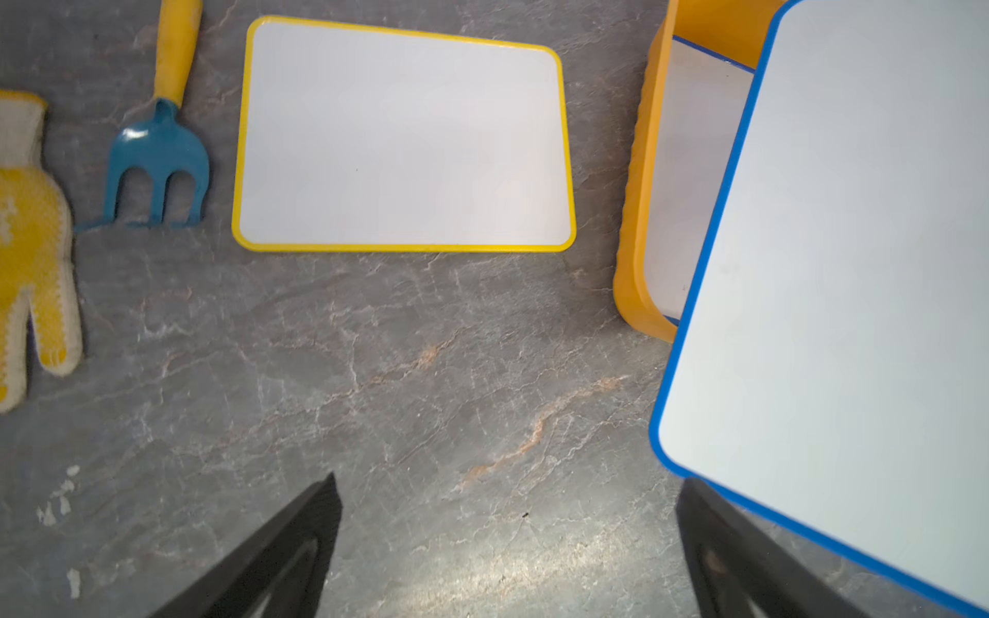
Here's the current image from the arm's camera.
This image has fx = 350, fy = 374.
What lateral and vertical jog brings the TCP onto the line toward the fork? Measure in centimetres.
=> 27.7 cm left / 6.2 cm up
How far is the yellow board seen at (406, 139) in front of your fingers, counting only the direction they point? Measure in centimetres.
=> about 29.4 cm
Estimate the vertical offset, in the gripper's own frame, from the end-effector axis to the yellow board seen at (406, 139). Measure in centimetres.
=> 7.0 cm up
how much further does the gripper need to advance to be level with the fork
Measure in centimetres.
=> about 24.0 cm
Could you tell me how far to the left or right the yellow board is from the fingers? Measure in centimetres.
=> 8.6 cm left
